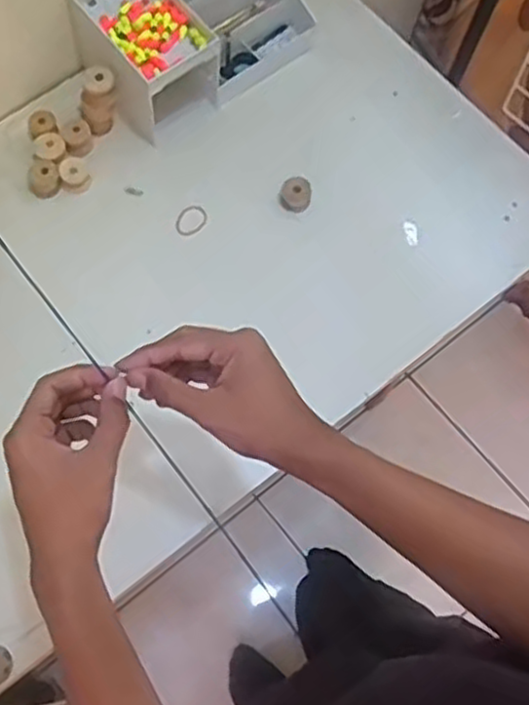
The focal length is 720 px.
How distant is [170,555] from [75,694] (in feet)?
0.873

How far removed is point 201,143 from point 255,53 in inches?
5.86

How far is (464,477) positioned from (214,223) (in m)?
0.841

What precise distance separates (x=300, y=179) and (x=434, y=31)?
66.8cm

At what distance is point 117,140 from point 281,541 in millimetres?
672

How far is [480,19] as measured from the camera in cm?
106.1

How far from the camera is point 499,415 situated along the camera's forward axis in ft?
4.706

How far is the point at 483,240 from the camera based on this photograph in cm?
80.2

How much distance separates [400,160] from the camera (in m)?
0.811

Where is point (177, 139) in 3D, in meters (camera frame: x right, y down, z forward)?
(-0.093, -0.223, 0.773)

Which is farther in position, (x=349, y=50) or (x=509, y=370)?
(x=509, y=370)

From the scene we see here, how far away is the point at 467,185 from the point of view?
0.805 m

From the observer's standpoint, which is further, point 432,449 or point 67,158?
point 432,449

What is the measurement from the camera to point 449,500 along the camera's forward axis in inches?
17.03

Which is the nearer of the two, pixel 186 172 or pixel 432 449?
pixel 186 172

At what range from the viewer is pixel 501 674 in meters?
0.348

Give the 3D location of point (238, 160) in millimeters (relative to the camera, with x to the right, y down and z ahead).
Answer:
(-30, -203, 781)

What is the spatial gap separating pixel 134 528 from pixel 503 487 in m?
0.943

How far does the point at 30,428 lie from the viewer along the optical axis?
43.6 centimetres

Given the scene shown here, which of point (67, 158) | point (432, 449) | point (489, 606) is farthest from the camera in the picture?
point (432, 449)

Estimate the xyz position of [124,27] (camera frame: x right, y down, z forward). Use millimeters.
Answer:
(-144, -328, 746)

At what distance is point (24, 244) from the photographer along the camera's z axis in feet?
2.469

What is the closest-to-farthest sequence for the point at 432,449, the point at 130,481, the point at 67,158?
the point at 130,481
the point at 67,158
the point at 432,449
